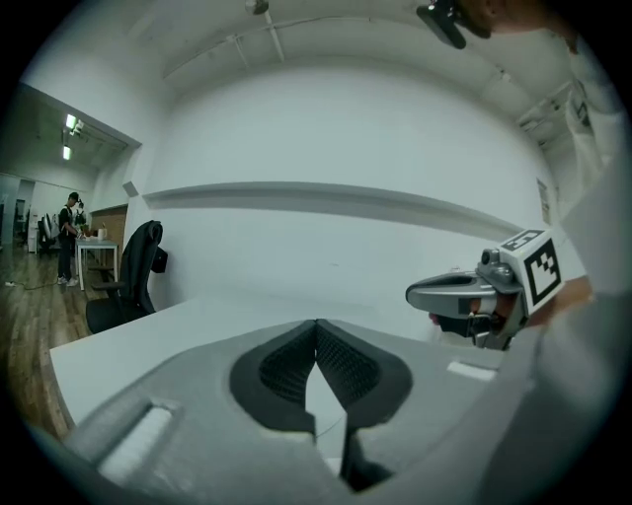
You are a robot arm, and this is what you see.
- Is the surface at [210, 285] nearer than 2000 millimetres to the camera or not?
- yes
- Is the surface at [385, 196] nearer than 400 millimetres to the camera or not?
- no
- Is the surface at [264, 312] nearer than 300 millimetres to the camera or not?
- no
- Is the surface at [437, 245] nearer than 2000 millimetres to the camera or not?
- yes
